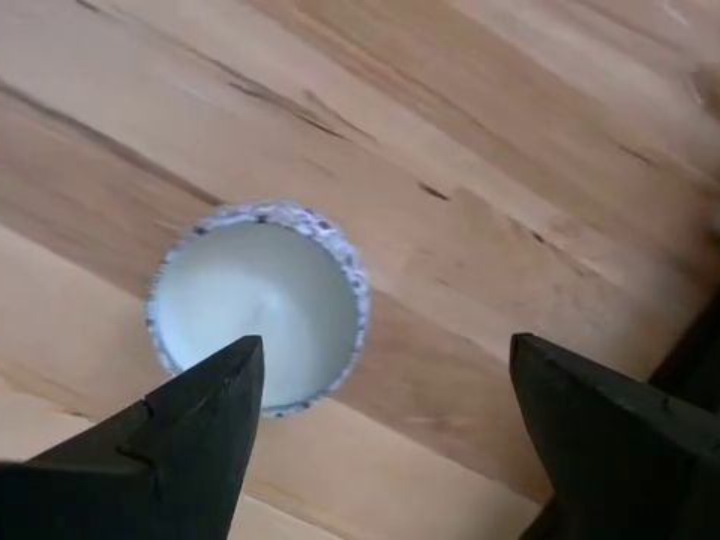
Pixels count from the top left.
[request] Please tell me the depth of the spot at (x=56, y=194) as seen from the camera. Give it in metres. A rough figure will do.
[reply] 0.15 m
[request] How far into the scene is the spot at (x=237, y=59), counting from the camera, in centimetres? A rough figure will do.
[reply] 15 cm
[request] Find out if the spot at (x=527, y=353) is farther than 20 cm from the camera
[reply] Nope
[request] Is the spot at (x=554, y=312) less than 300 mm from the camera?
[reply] Yep
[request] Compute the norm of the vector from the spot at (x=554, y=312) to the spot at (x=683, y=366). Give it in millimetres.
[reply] 49 mm
